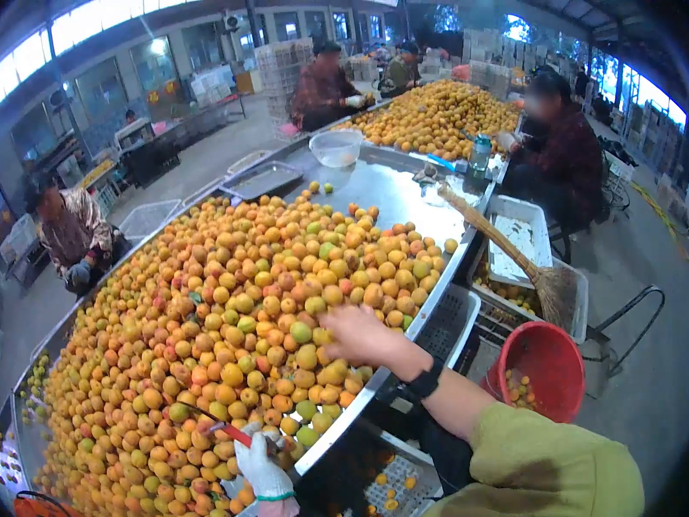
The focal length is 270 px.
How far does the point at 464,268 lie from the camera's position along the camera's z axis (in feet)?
2.883

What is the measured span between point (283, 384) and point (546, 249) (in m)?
0.995

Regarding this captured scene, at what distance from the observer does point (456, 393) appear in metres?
0.309

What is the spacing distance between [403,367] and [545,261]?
0.826m

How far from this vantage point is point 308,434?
0.420m

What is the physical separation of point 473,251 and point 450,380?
0.724 m

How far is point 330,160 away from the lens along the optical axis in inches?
43.32

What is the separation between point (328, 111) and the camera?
162.5 cm

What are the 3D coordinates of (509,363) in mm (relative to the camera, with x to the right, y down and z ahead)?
(1028, 636, 1306)

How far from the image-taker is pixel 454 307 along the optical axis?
0.862m

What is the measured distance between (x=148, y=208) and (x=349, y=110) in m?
1.642

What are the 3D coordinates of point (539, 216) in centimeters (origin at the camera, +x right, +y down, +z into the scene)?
(81.3, -17.4, 86.8)

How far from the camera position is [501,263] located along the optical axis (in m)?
0.853

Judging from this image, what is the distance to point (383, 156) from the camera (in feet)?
3.740

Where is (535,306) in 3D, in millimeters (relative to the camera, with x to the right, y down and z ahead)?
(712, 171, 781)

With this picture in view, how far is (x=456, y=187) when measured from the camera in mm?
931

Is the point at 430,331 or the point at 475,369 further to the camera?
the point at 430,331

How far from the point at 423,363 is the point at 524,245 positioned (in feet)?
2.875

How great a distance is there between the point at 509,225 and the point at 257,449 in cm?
112.4
